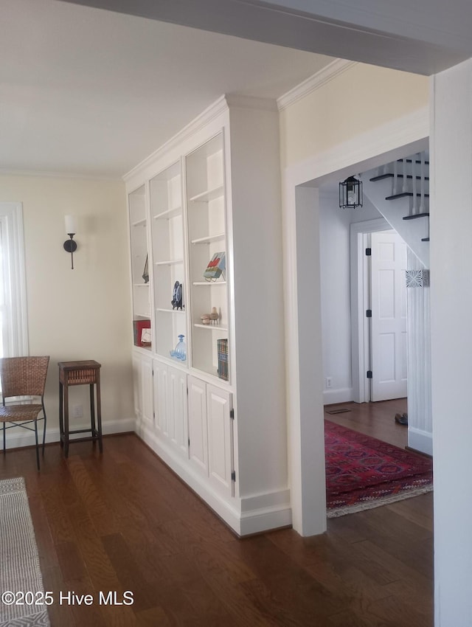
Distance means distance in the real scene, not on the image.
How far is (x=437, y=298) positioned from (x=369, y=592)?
1.66 meters

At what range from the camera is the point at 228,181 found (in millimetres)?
3180

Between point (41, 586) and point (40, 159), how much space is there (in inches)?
129

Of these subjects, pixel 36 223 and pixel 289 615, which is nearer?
pixel 289 615

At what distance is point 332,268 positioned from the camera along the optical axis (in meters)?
6.45

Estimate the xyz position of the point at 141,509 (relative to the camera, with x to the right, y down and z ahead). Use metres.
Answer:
(-0.62, 1.30, 3.60)

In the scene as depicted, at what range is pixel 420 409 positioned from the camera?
4586mm

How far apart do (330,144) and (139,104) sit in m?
1.18

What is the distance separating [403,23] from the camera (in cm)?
137

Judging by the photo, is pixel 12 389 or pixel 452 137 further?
pixel 12 389

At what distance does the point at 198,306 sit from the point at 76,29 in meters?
2.05

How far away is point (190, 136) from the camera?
3.71 m

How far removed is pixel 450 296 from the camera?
62.9 inches

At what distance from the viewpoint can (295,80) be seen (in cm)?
287

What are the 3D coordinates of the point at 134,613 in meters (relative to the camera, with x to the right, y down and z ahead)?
(-0.46, 1.36, 2.47)

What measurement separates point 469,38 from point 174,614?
249cm

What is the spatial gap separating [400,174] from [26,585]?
399cm

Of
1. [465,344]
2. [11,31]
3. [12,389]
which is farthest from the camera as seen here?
[12,389]

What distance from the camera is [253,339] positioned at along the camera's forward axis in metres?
3.22

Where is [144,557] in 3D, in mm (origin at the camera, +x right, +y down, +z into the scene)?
(-501, 1331, 2967)

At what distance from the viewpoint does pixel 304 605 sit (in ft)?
8.16

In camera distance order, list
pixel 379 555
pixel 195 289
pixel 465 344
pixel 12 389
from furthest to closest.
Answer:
pixel 12 389
pixel 195 289
pixel 379 555
pixel 465 344

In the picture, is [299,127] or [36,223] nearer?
[299,127]
